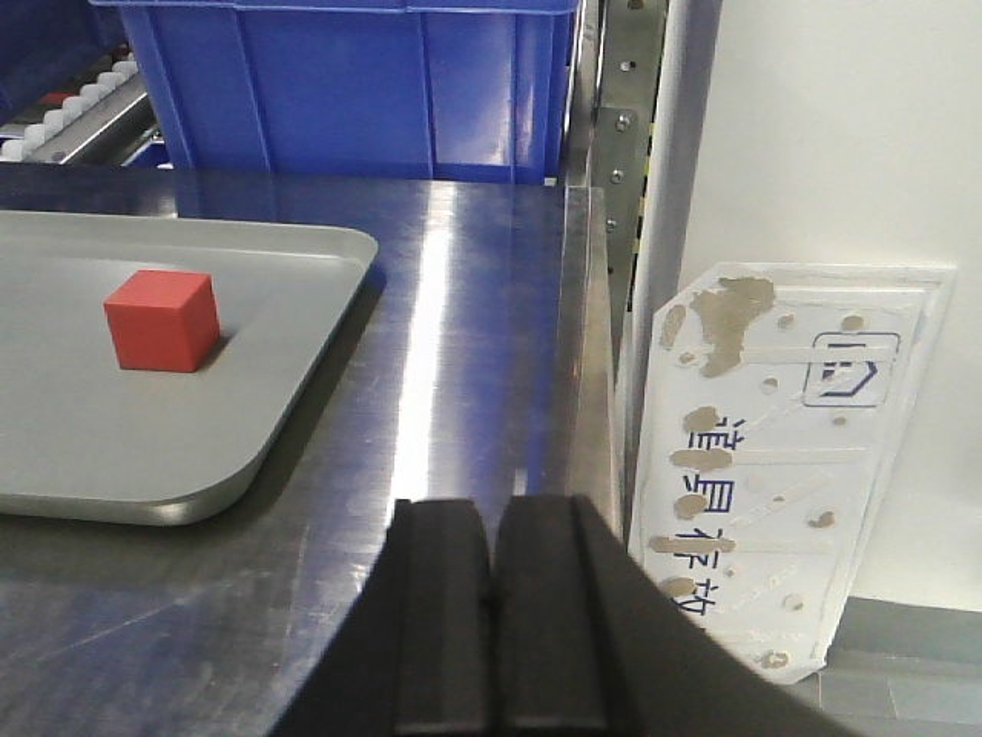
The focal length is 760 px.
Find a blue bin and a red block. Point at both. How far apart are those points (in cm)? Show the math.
Blue bin: pixel (362, 88), depth: about 56.9 cm
Red block: pixel (161, 315), depth: about 33.9 cm
Offset in the image plane: about 18.5 cm
Depth offset = 56.9 - 33.9 = 23.0 cm
Straight-line distance = sqrt(offset in the image plane^2 + depth offset^2) = sqrt(18.5^2 + 23.0^2) = 29.5 cm
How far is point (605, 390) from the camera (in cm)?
36.0
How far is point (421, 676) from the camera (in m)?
0.075
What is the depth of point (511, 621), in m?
0.084
